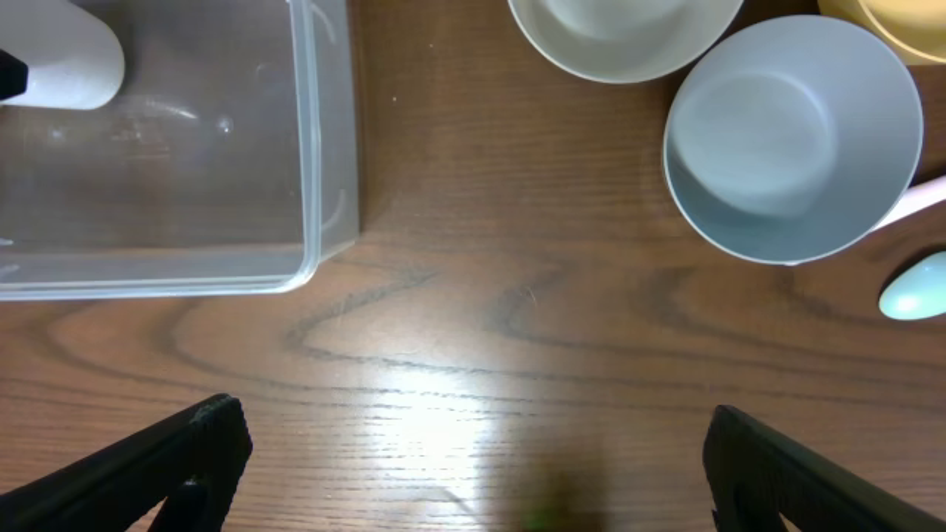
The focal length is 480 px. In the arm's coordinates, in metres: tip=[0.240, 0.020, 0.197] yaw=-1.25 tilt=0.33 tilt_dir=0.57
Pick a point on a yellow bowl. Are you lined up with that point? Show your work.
Yellow bowl: pixel (921, 36)
Spot straight below the gripper: (498, 282)
Gap right in the picture ≈ 0.228 m
Gap up in the picture ≈ 0.141 m
Picture right, in the arm's axes = (cos(yaw), sin(yaw)) = (cos(-1.25), sin(-1.25)) = (0.315, -0.949)
Picture up, in the arm's axes = (-sin(yaw), cos(yaw)) = (0.949, 0.315)
Move = gap right * picture right + gap up * picture up = 0.228 * (0.315, -0.949) + 0.141 * (0.949, 0.315) = (0.206, -0.172) m
New position = tip + move = (0.240, 0.020) + (0.206, -0.172) = (0.446, -0.152) m
Length of the move = sqrt(0.206^2 + (-0.172)^2) = 0.268 m
Lined up (within 0.02 m)? 0.268 >= 0.02, so no
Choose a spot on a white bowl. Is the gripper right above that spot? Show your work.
White bowl: pixel (618, 42)
Spot straight below the gripper: (498, 282)
Gap right in the picture ≈ 0.068 m
Gap up in the picture ≈ 0.143 m
Picture right, in the arm's axes = (cos(yaw), sin(yaw)) = (cos(-1.25), sin(-1.25)) = (0.315, -0.949)
Picture up, in the arm's axes = (-sin(yaw), cos(yaw)) = (0.949, 0.315)
Move = gap right * picture right + gap up * picture up = 0.068 * (0.315, -0.949) + 0.143 * (0.949, 0.315) = (0.157, -0.019) m
New position = tip + move = (0.240, 0.020) + (0.157, -0.019) = (0.397, 0.001) m
Length of the move = sqrt(0.157^2 + (-0.019)^2) = 0.158 m
Lined up (within 0.02 m)? 0.158 >= 0.02, so no
